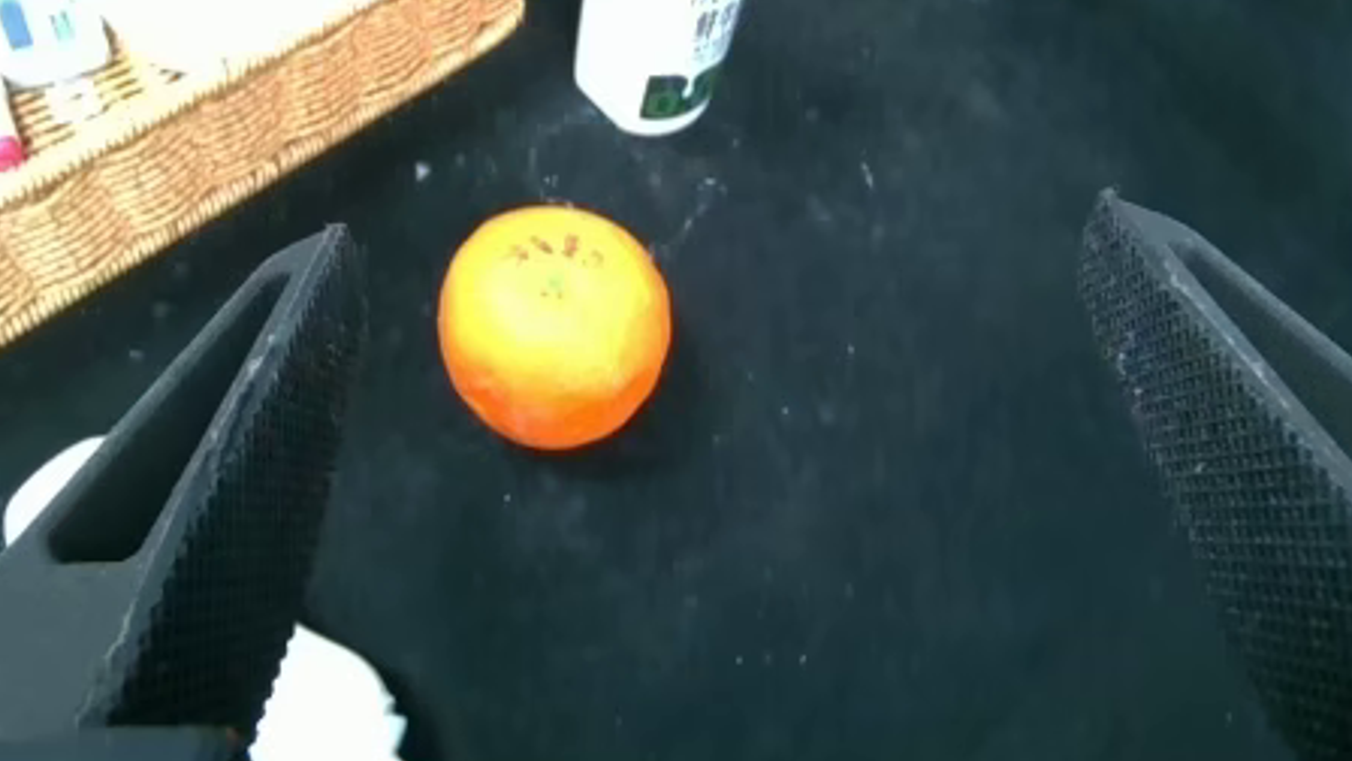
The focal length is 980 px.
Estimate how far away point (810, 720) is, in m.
0.300
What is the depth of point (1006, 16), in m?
0.458
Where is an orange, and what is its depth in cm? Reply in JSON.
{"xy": [556, 327], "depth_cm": 27.7}
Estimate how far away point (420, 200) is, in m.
0.366
